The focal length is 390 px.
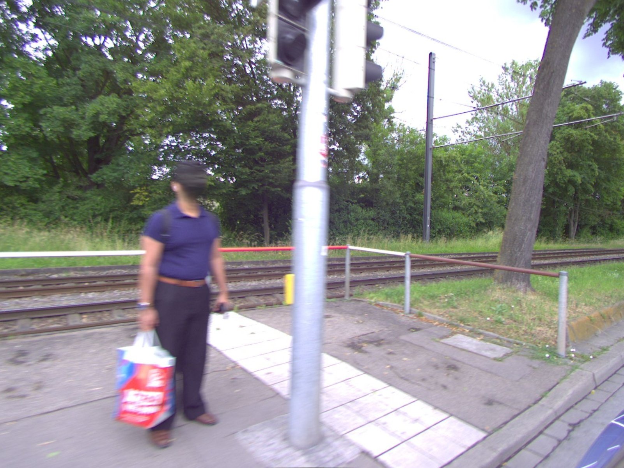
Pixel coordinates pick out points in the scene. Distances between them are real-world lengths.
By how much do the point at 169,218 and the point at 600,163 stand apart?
38969 mm

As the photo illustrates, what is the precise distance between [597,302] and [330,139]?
6.03 meters

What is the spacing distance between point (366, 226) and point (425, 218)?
3.48 meters

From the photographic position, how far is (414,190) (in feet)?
87.5

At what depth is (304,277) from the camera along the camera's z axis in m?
11.0

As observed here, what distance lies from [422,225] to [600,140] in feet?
71.6

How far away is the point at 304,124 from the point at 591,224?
45.4 m

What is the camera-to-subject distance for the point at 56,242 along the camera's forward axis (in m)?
12.9

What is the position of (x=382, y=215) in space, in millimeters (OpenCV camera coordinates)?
(4270, -1070, 23503)

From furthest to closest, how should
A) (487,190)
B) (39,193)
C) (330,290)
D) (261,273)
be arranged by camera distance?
(487,190) > (39,193) > (261,273) > (330,290)

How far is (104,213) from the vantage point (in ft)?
65.6

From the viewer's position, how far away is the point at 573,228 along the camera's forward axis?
36.8m

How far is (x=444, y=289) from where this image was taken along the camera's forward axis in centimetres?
666

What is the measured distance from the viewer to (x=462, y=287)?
6604 millimetres

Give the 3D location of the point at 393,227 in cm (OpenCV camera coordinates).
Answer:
(506, -35, 2398)

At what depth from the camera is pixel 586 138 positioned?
31.3 meters

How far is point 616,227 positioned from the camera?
43577mm

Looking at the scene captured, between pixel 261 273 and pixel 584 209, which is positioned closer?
pixel 261 273

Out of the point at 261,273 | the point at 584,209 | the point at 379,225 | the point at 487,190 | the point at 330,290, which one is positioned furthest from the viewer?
the point at 584,209

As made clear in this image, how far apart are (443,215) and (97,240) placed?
872 inches

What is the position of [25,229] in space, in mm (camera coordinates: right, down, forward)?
(-11678, -191, 15841)

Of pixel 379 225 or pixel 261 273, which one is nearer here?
pixel 261 273

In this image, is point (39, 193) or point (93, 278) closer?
point (93, 278)
